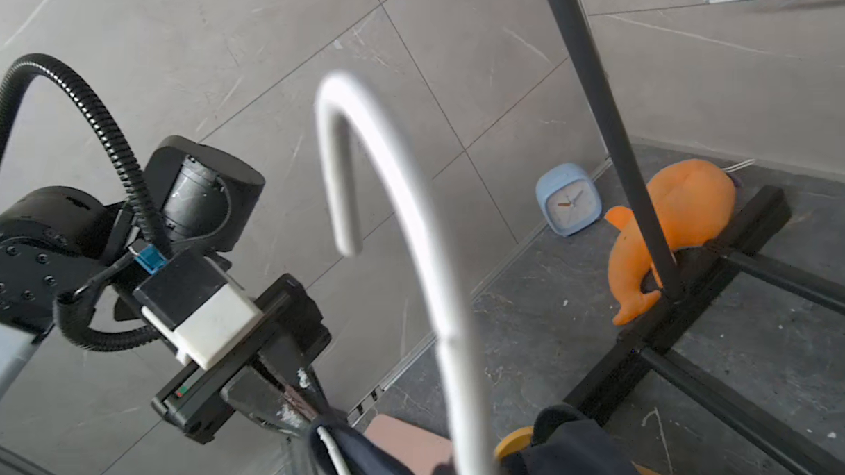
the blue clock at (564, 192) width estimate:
4 in
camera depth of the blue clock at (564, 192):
29 in
